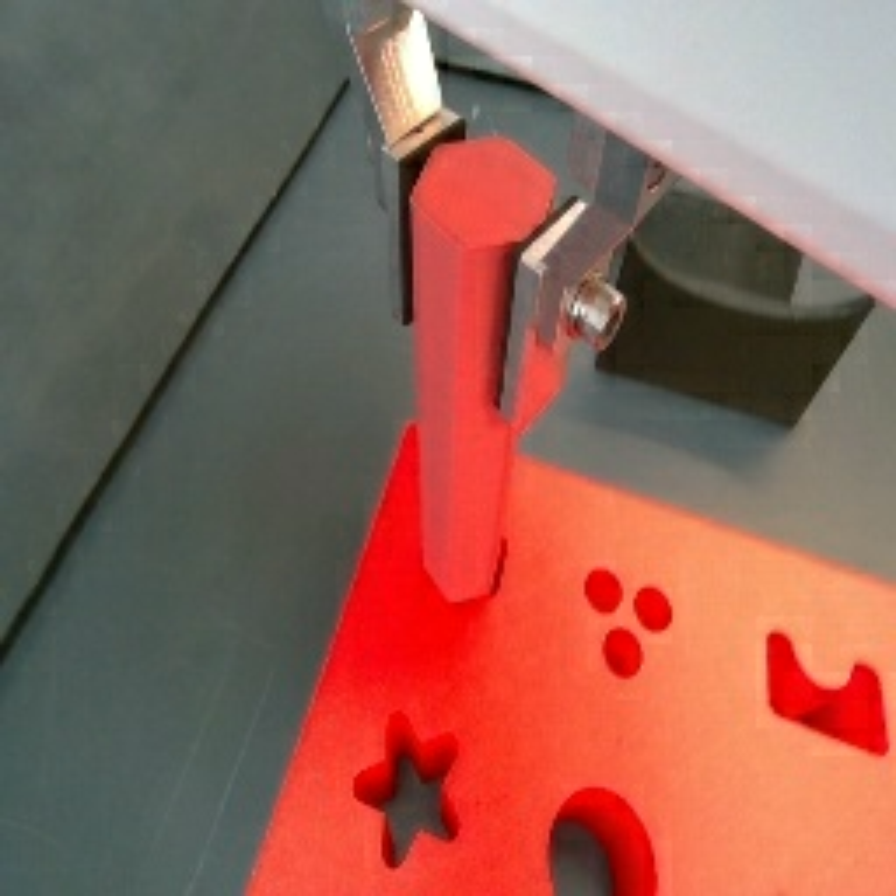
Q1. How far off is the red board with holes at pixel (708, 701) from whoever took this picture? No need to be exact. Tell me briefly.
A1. I'd estimate 8 inches.

